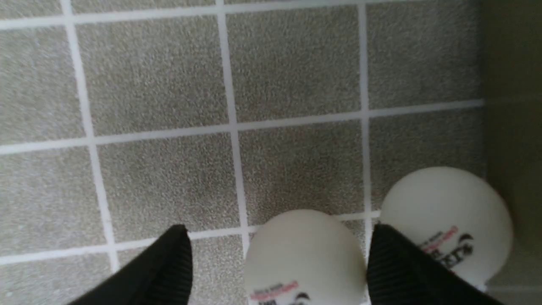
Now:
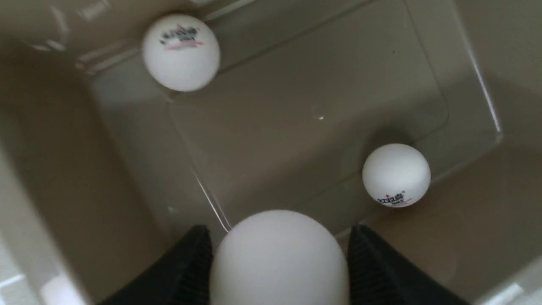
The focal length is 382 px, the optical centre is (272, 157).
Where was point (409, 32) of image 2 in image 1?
out of view
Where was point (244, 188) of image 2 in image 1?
out of view
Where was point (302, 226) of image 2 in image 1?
moved
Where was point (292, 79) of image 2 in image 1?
out of view
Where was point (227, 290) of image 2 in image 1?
moved
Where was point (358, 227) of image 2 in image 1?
on the gripper
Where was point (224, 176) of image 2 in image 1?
out of view
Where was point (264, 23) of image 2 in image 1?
out of view
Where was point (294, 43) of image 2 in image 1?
out of view
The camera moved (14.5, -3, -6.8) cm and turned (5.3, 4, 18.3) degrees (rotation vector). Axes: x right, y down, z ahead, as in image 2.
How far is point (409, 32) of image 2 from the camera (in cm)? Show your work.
In image 1: out of view, so can't triangulate
Depth by eye ≈ 26.1 cm
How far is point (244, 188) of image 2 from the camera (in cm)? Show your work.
In image 1: out of view, so can't triangulate
Depth by eye ≈ 23.6 cm
